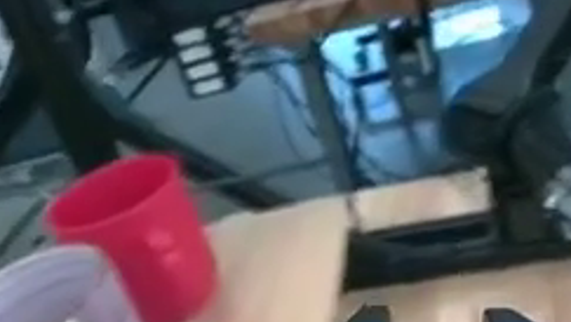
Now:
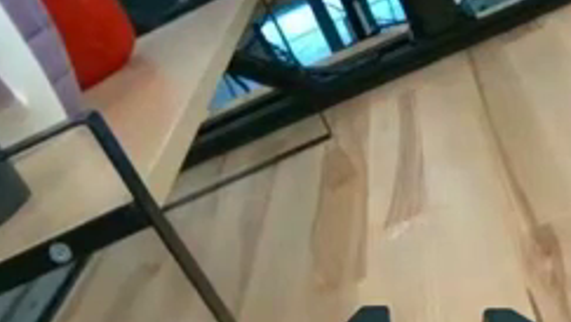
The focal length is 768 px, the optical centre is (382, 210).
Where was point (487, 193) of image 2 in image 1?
out of view
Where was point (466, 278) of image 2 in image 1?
out of view
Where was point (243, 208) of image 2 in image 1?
out of view
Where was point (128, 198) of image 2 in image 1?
out of view
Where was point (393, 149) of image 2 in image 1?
out of view
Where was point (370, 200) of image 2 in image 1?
out of view
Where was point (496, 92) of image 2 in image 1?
out of view
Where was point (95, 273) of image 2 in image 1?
out of view
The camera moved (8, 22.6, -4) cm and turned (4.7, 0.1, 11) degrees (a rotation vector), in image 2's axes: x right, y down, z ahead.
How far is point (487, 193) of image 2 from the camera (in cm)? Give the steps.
Same point in image 1: out of view, so can't triangulate
Estimated depth ≈ 47.5 cm
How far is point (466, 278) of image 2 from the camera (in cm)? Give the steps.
Same point in image 1: out of view, so can't triangulate
Estimated depth ≈ 40.8 cm
